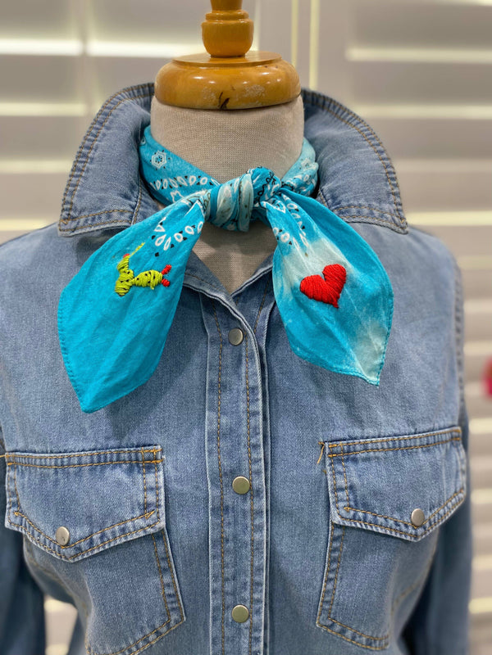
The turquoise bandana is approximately 22.6 cm in width.
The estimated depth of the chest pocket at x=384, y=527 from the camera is 71.9 cm.
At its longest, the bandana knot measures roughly 5.8 cm.
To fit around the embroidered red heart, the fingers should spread 3.2 cm.
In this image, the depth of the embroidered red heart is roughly 67.2 cm.
